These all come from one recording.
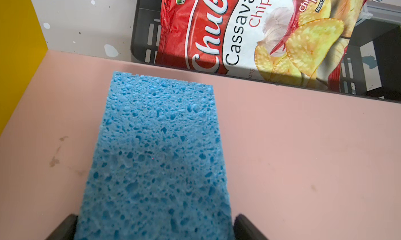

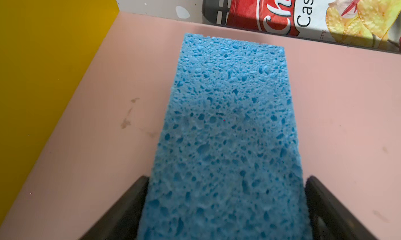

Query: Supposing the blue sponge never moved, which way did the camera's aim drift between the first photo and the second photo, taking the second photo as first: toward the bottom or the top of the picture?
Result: The top.
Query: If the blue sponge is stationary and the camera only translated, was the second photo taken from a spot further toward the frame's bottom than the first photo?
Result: Yes.
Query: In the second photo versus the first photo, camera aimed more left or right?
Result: Left.
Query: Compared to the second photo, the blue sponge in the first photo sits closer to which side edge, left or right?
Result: Left.
